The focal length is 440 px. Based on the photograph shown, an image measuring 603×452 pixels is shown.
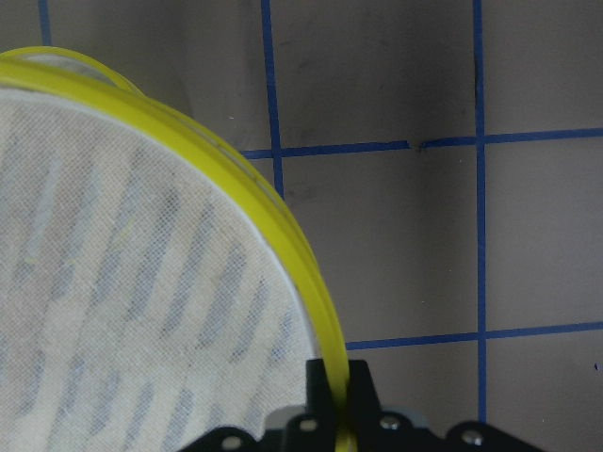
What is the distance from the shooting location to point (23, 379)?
0.171m

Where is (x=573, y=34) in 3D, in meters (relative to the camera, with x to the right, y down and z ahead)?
(0.303, -0.215, 0.493)

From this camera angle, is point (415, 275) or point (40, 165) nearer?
point (40, 165)

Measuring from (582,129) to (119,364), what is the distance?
545 mm

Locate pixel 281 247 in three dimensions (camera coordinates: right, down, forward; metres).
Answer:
(-0.008, 0.007, 0.126)

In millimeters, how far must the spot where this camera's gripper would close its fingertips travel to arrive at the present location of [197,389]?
56

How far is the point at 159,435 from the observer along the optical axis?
0.176 m

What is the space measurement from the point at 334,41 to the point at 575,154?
0.311m

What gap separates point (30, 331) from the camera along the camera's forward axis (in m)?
0.168

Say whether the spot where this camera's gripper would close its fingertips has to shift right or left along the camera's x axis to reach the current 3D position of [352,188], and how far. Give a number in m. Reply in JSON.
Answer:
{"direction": "right", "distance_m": 0.042}

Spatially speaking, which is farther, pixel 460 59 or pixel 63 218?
pixel 460 59

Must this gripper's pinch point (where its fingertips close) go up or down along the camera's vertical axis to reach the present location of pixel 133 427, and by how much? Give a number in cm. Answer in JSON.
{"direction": "down", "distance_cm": 2.3}

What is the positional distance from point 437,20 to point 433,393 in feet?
1.459

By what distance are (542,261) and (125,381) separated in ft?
1.650

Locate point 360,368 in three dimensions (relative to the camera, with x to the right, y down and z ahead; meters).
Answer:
(0.018, 0.050, 0.148)

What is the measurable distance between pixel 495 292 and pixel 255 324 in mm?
446

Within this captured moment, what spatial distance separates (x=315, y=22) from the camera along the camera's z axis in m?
0.482

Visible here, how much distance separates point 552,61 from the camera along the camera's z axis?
49.6cm

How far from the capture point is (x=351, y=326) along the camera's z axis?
0.529 meters

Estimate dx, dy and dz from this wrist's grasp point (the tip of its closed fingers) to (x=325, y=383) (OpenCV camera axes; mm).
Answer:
(-5, -9, -21)

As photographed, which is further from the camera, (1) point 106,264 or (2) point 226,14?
(2) point 226,14

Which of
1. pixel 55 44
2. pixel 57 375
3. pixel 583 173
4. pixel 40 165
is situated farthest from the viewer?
pixel 583 173

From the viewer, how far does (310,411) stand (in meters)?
0.120

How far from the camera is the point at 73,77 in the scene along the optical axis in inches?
4.56

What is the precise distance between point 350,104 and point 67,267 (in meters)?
0.392

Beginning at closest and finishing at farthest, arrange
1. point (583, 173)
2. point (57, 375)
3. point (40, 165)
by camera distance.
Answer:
point (40, 165)
point (57, 375)
point (583, 173)

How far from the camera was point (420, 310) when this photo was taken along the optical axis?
53.0 cm
